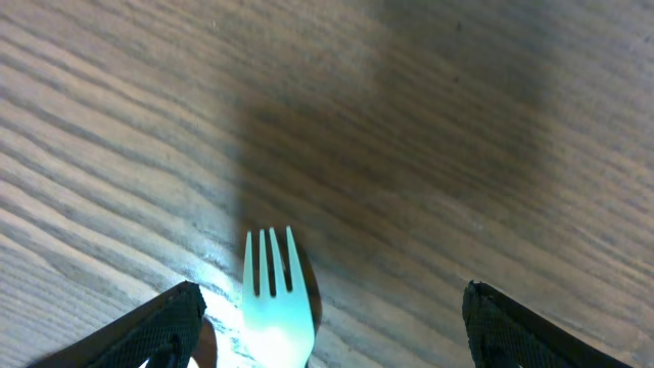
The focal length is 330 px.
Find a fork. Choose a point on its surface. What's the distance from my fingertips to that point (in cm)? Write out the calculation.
Where the fingertips would meet: pixel (326, 301), depth ≈ 9.5 cm
Fork: pixel (278, 322), depth ≈ 12.2 cm
Forward = object depth − fingertip depth = 12.2 − 9.5 = 2.7 cm
Right of the fingertips ≈ -1.8 cm
Down from the fingertips ≈ 1.7 cm
Total distance = √(forward² + right² + down²) = √(2.7² + (-1.8)² + 1.7²) = 3.7 cm
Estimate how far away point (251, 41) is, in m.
0.126
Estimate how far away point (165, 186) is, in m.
0.129
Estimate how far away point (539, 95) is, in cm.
13.0
